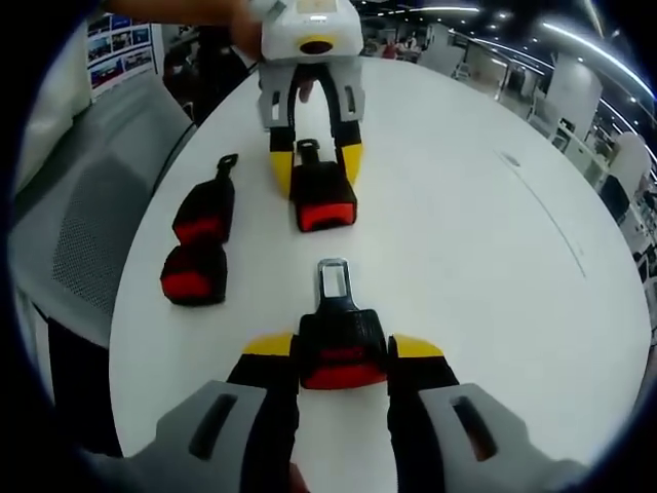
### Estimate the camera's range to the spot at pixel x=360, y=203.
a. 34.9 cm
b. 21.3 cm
b

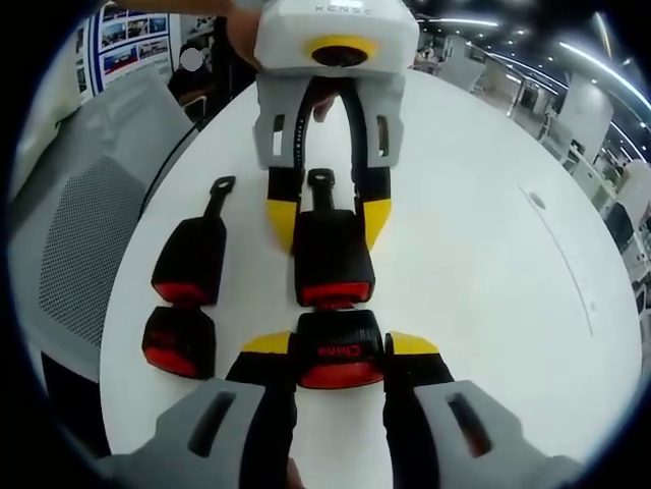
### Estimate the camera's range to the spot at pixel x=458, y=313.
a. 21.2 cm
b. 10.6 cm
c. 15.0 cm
c

